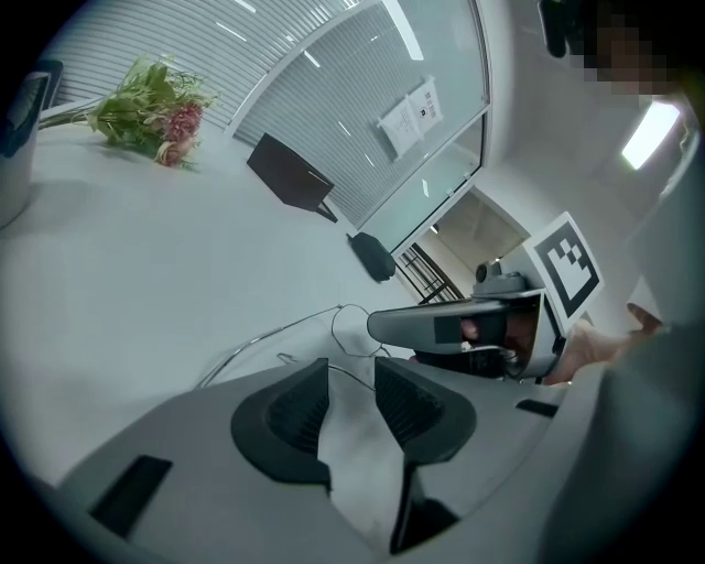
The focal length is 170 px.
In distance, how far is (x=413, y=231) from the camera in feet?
7.000

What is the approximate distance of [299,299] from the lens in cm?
17.2

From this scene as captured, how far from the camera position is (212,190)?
177mm

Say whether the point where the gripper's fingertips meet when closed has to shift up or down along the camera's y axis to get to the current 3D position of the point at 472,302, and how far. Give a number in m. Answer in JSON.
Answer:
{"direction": "up", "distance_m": 0.035}

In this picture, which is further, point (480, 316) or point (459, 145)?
point (459, 145)

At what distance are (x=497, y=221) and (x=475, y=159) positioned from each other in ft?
5.999

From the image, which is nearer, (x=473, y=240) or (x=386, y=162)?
(x=386, y=162)

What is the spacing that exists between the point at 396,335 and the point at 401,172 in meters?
1.335

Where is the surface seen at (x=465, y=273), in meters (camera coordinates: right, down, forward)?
(2.793, -0.121, 3.578)

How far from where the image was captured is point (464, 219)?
10.601ft

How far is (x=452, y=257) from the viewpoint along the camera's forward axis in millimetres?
3767

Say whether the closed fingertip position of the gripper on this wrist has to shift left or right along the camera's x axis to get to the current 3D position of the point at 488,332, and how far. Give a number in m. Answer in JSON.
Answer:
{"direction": "right", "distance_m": 0.088}

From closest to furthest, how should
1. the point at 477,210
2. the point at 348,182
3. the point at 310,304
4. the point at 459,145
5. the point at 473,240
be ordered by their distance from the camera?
1. the point at 310,304
2. the point at 348,182
3. the point at 459,145
4. the point at 477,210
5. the point at 473,240

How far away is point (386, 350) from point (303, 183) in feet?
1.177

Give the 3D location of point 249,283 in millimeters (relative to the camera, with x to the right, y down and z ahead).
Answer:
(-91, 4, 136)

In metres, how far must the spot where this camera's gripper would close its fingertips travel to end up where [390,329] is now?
0.031

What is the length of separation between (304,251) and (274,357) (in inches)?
6.94

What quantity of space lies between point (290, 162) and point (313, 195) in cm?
9.7

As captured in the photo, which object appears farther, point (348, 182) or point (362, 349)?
point (348, 182)

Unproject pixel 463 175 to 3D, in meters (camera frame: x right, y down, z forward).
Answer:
(1.451, -1.329, 1.699)

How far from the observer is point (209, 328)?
0.087m

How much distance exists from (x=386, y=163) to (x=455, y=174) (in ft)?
4.226

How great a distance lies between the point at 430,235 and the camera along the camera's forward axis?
160.06 inches

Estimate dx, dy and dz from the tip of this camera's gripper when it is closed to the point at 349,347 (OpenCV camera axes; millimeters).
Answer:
(-9, 22, 65)

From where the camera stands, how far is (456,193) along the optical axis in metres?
1.829

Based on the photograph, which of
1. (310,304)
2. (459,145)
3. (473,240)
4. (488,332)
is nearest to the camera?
(488,332)

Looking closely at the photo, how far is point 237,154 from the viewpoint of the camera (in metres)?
0.346
